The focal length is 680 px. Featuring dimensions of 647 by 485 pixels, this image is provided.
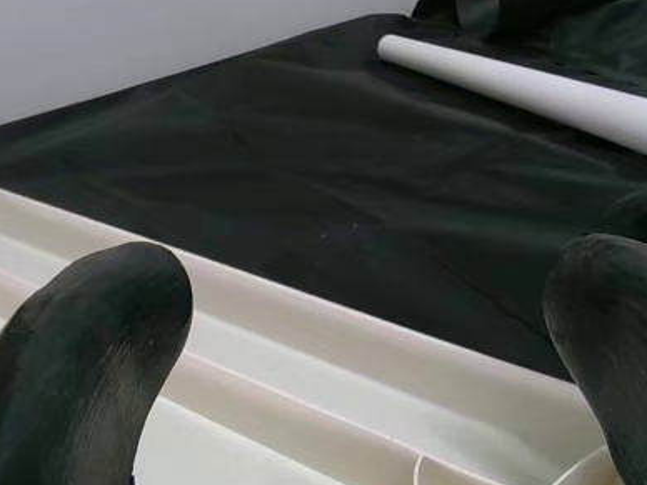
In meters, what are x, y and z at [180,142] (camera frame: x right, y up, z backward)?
(-0.104, 0.073, -0.492)

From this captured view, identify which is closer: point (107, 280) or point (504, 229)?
point (107, 280)

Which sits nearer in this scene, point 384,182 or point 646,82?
point 384,182

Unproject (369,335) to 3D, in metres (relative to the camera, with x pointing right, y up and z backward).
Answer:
(0.017, -0.035, -0.249)

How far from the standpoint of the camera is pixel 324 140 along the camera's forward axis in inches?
19.20

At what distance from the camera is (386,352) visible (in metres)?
0.245

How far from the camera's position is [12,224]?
1.093 feet

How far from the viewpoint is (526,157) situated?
1.519 ft

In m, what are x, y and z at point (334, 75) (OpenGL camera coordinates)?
(0.010, 0.150, -0.604)

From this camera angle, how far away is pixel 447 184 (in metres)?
0.428

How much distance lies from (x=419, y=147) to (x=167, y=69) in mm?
257

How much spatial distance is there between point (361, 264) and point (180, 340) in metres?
0.252

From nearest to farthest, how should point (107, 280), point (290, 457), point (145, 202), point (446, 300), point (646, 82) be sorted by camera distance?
point (107, 280), point (290, 457), point (446, 300), point (145, 202), point (646, 82)

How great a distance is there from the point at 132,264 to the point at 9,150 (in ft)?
1.490

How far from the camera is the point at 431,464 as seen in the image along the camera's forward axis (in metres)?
0.204

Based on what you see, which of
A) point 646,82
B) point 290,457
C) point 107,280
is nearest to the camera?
point 107,280

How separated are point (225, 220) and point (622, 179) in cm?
25.4

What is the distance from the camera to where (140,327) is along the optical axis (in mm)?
83

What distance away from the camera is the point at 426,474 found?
0.205 m

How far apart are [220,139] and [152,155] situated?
0.052 meters

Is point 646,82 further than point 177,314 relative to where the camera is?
Yes

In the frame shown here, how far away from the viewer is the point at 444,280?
0.332 m

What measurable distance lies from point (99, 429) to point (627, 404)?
0.202 feet
